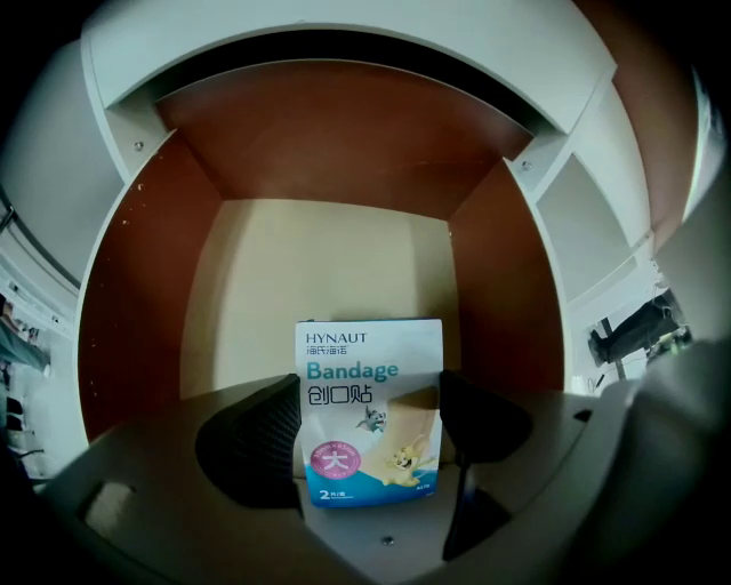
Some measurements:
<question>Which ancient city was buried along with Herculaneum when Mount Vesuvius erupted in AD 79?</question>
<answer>Pompeii</answer>
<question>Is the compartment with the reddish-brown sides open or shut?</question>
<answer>It is open.</answer>
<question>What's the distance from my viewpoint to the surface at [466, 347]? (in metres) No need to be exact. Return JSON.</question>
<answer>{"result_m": 0.15}</answer>
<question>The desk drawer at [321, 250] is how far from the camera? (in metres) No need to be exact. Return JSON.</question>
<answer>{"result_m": 0.16}</answer>
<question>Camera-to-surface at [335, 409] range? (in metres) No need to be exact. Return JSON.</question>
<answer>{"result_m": 0.09}</answer>
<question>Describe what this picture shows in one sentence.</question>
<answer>A gripper with black fingers holds a white-and-blue packet of Hynaut bandages in front of an open drawer with reddish-brown sides.</answer>
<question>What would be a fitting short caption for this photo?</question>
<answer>Gripper holding bandages over a drawer</answer>
